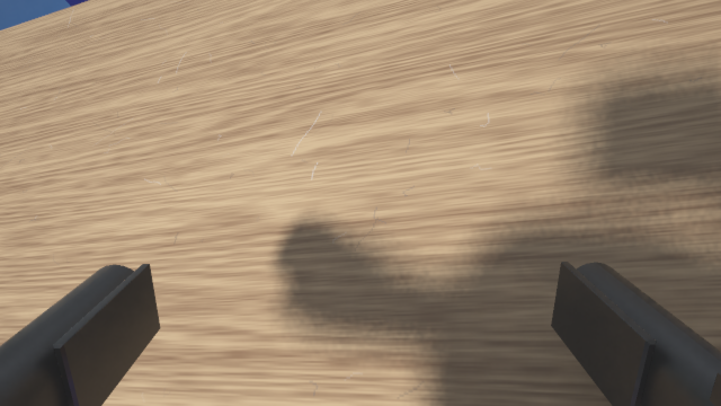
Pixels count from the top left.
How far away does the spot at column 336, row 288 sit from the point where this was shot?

134 mm

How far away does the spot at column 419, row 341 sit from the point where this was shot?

116 mm

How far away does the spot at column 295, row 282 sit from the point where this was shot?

140 mm

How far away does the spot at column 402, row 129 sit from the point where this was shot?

162 mm

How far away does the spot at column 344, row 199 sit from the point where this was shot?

153 mm

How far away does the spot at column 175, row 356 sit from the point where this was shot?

139 mm

